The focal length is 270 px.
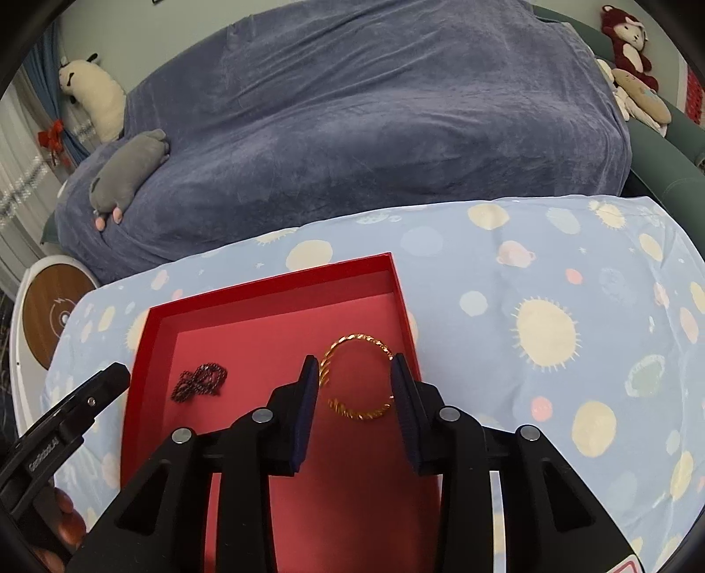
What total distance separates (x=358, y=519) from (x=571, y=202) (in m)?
0.407

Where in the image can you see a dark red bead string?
(201, 381)

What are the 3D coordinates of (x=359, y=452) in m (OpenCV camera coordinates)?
(0.004, 0.105, 0.164)

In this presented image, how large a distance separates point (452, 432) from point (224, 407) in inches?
7.84

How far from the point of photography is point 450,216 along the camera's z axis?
0.909 ft

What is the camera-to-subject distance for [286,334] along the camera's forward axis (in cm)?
23.0

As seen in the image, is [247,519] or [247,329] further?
[247,329]

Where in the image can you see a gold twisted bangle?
[357,379]

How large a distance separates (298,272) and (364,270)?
0.050 metres

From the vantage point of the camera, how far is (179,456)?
5.5 centimetres

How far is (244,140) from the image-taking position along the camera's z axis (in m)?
0.700

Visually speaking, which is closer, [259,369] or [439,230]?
[259,369]

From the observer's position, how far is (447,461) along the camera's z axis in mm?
64

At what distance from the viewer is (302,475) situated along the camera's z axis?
161mm

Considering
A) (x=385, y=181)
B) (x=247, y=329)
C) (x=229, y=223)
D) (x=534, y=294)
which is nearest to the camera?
(x=534, y=294)

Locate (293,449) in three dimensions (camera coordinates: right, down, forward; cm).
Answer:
(-1.8, 4.4, 7.0)

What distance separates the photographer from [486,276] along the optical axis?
0.225 m

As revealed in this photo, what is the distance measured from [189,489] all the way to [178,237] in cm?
88.8

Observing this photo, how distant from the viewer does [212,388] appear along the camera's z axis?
20.7cm

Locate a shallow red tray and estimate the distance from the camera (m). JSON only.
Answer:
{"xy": [265, 287], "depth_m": 0.213}
